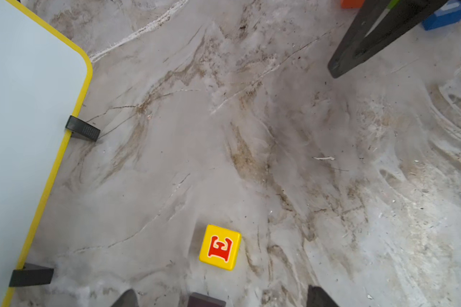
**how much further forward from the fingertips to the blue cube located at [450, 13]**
19.8 cm

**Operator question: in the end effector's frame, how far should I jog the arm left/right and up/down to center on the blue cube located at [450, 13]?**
right: 21.1 cm, up: 10.4 cm

